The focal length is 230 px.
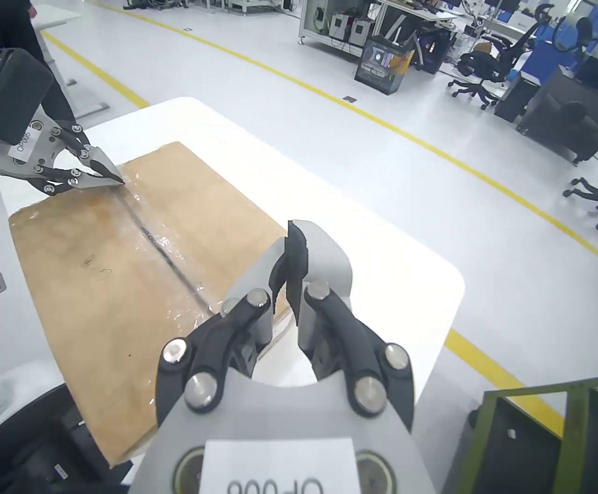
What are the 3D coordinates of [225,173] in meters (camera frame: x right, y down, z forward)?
(-0.161, -0.161, 0.559)

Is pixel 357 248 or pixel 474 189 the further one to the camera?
pixel 474 189

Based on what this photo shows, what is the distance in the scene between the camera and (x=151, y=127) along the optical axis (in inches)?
25.24

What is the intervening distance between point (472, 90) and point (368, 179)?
8.210ft

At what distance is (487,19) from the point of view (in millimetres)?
3040

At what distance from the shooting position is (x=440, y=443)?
0.763 metres

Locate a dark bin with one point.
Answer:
[527,435]

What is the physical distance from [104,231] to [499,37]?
423.5 cm

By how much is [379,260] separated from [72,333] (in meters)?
0.464

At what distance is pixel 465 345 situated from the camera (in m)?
0.972

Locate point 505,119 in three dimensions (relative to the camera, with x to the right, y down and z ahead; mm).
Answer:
(2647, -1456, 2479)

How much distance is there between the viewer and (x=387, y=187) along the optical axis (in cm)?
151.3

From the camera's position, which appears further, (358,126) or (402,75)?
(402,75)

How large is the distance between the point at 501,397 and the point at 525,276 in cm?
88.1

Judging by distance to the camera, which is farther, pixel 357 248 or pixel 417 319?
pixel 357 248

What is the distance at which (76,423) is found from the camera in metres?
0.524

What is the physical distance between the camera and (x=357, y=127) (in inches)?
74.76

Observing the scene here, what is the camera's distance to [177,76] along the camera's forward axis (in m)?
2.094
